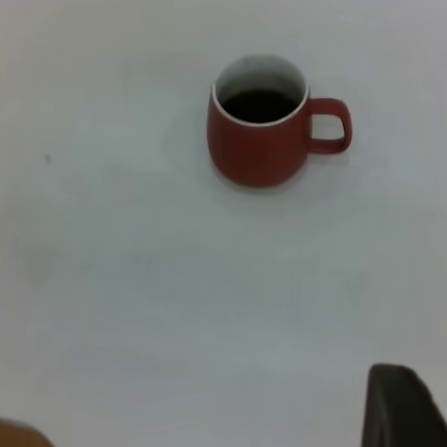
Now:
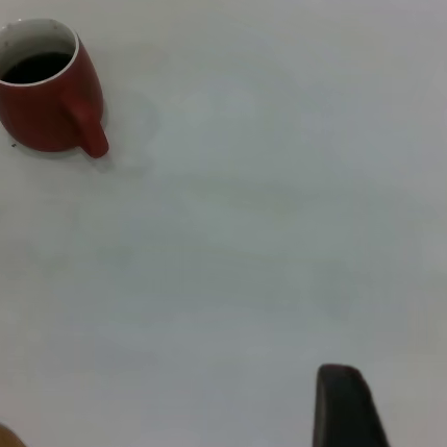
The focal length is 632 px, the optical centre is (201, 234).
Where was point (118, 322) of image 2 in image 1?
[148, 330]
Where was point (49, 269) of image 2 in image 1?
[82, 277]
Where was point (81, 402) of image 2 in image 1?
[111, 408]
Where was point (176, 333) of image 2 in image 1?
[205, 343]
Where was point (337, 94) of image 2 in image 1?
[367, 109]
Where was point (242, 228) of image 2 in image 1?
[271, 241]
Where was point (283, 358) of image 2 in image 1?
[311, 371]
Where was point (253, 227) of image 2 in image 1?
[282, 240]
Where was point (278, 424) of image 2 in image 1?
[305, 436]
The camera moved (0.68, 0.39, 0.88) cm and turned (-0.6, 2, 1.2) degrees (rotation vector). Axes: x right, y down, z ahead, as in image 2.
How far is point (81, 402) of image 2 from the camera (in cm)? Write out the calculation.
Match in image 1: (111, 408)
Lens distortion: small
With the camera's turn undone = (111, 408) rotated by (0.6, -2, -1.2) degrees = (92, 404)
Disparity in x = 92 − 81 = 11 px
Pixels from centre = 92 − 201 = -109 px
Depth = (focal length × move right − pixels from centre × move ahead) / disparity = (632 × 0.68 − (-109) × 0.88) / 11 = (429.76 − (-95.92)) / 11 = 525.68 / 11 = 47.8 cm
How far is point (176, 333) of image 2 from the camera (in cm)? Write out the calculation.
Match in image 1: (205, 343)
Lens distortion: small
With the camera's turn undone = (205, 343) rotated by (0.6, -2, -1.2) degrees = (185, 336)
Disparity in x = 185 − 176 = 9 px, too small to triangulate
Estimated depth ≈ 50.2 cm
